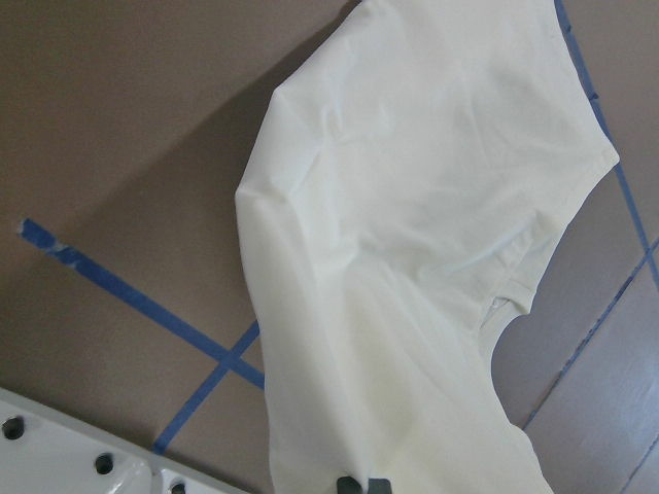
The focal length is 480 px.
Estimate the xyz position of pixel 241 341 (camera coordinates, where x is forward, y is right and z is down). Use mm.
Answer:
(328, -61, 63)

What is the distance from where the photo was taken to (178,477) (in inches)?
11.85

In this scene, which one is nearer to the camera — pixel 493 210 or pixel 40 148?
pixel 40 148

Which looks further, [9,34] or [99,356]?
[99,356]

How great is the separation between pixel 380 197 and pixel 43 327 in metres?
0.229

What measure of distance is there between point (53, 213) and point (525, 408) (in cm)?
47.1

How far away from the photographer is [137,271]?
11.16 inches

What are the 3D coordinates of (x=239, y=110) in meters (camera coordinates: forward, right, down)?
(0.297, -0.056, -0.086)

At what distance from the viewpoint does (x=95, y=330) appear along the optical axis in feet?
0.906

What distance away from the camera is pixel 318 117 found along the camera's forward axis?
11.99 inches

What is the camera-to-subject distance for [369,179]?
0.343 meters

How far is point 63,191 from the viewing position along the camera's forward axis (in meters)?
0.256

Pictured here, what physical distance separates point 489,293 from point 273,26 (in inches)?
12.07

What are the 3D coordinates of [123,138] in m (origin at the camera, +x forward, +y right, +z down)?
(0.267, -0.116, -0.062)

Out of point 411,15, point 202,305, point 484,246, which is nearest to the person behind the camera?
point 202,305

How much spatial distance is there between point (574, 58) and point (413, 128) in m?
0.208

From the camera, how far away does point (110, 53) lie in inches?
10.18

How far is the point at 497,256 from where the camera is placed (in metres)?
0.453

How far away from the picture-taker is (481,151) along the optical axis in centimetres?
42.4

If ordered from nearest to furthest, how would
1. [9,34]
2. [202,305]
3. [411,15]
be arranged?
[9,34], [202,305], [411,15]

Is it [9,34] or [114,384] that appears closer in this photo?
[9,34]

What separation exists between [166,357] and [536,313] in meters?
0.364

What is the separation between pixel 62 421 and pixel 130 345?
53 mm
